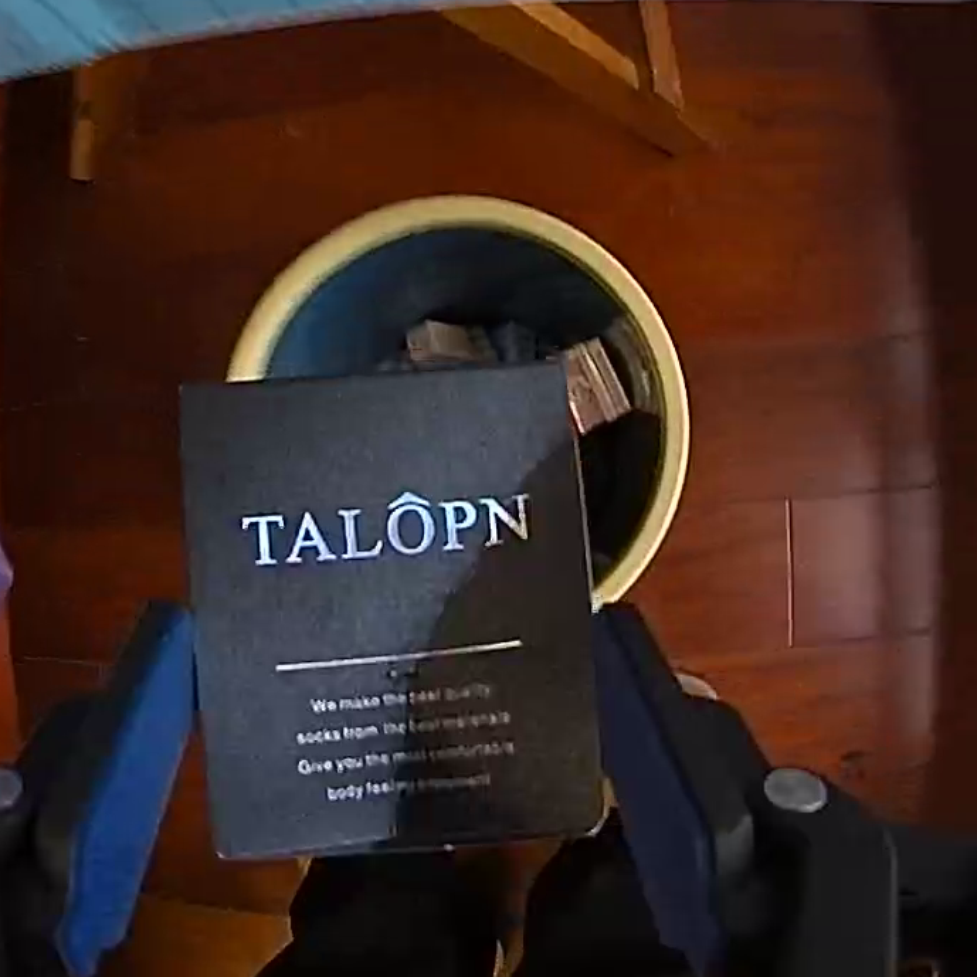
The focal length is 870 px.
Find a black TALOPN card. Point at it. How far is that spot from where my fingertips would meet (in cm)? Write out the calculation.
Where the fingertips would meet: pixel (396, 633), depth ≈ 12.9 cm
Black TALOPN card: pixel (390, 566), depth ≈ 12.1 cm
Forward = object depth − fingertip depth = 12.1 − 12.9 = -0.8 cm
Right of the fingertips ≈ -0.1 cm
Down from the fingertips ≈ -1.2 cm
Total distance = √(forward² + right² + down²) = √((-0.8)² + (-0.1)² + (-1.2)²) = 1.4 cm
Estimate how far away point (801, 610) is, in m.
0.616
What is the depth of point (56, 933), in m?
0.063
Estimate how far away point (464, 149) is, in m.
0.688
